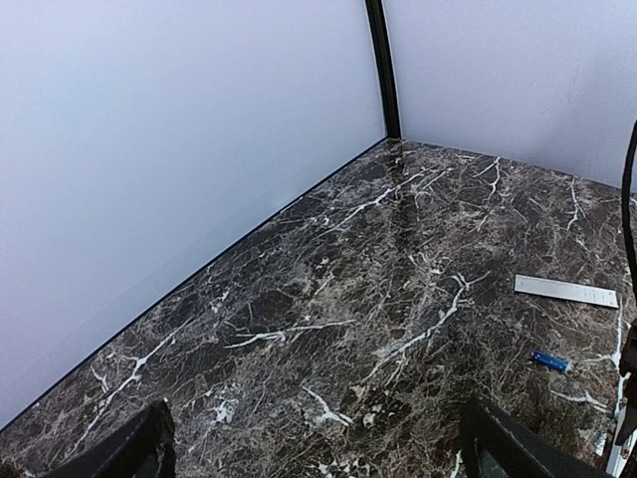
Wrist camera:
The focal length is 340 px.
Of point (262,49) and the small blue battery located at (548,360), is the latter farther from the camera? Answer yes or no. No
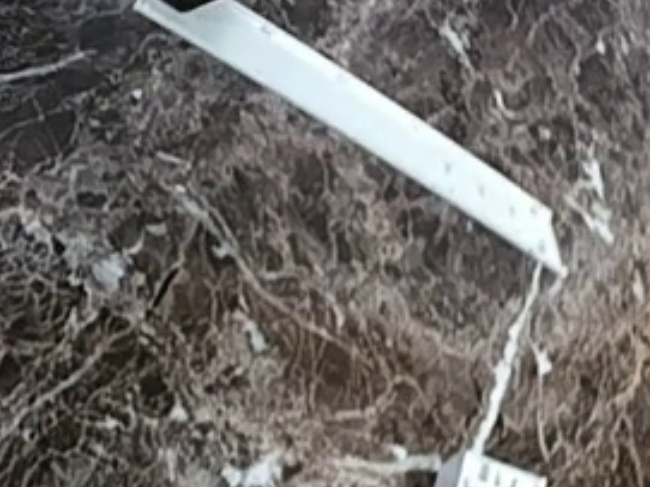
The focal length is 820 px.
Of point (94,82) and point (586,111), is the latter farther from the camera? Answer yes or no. Yes
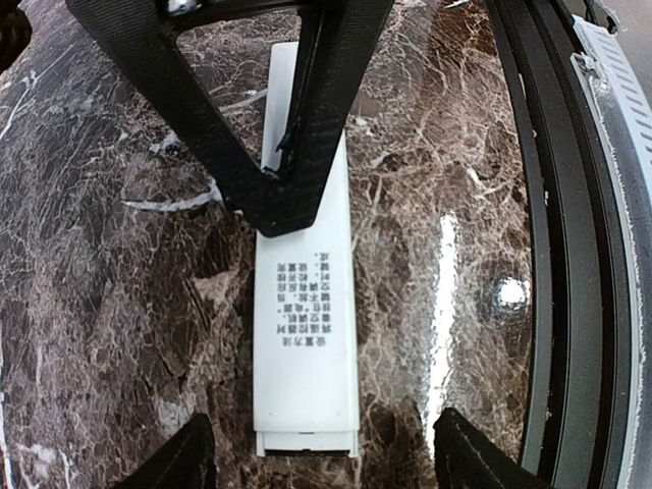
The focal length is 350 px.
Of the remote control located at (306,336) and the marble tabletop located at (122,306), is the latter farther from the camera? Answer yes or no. Yes
